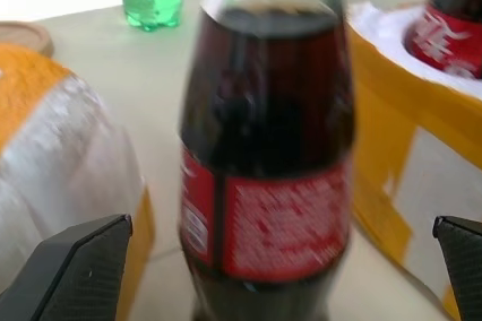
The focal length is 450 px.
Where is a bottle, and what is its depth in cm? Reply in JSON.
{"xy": [259, 155], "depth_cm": 11.2}
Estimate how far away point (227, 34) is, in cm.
10.5
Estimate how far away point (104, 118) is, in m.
0.18
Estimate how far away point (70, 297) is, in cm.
7.1
